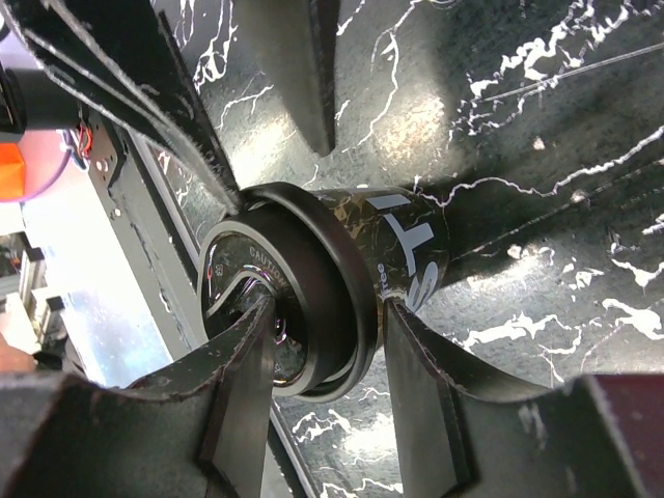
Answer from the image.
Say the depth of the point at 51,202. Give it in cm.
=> 65.6cm
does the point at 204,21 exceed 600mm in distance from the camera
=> no
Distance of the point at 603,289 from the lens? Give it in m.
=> 0.169m
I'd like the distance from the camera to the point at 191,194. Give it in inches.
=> 14.4in
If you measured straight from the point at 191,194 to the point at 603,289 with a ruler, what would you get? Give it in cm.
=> 32.0cm
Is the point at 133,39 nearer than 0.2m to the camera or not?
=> yes
